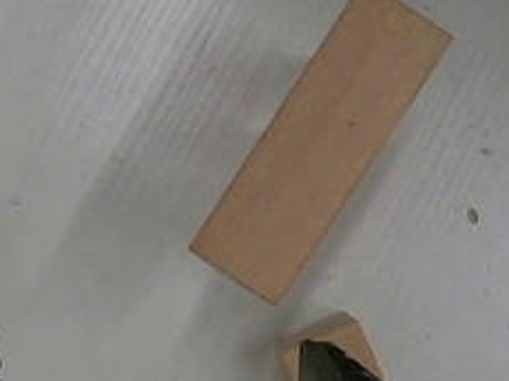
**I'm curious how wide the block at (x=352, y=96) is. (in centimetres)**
about 2.9 centimetres

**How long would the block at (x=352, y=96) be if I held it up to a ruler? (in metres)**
about 0.087 metres

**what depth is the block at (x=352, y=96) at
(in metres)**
about 0.237 metres

